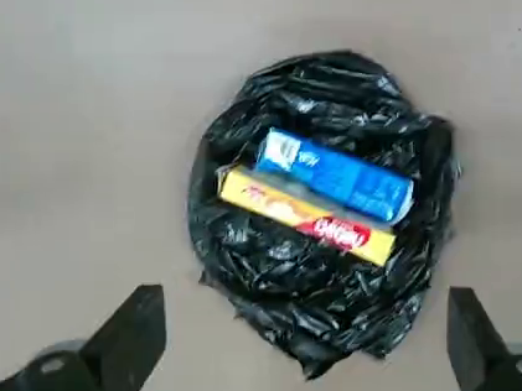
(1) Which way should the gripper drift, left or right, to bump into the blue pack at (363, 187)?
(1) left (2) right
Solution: 2
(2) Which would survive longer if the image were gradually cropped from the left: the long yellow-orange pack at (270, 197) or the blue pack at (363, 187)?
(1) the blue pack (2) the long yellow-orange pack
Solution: 1
